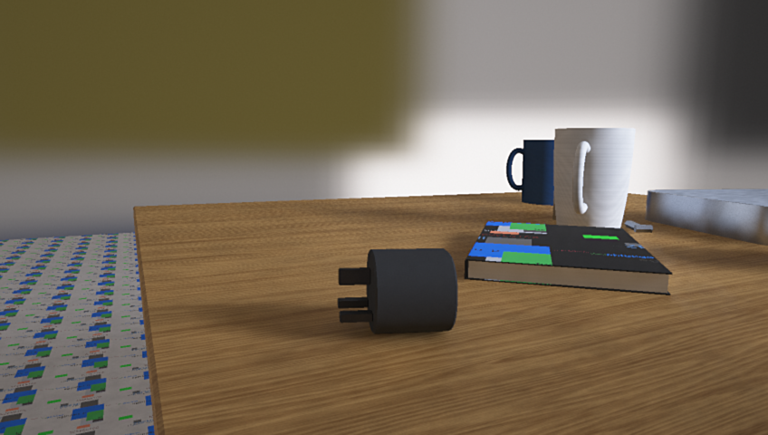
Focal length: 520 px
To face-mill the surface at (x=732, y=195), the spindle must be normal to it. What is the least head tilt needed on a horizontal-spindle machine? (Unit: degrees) 0°.
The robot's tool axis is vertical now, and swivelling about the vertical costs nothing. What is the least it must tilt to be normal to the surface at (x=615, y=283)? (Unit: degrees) 90°.
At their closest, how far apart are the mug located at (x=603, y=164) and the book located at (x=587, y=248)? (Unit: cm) 2.8 cm.
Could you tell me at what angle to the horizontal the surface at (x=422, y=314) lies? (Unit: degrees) 78°.
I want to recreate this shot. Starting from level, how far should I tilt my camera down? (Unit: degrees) 8°.
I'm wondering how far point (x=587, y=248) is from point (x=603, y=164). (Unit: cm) 18.3 cm.
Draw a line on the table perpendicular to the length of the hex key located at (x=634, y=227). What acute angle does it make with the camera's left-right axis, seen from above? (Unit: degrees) 7°.
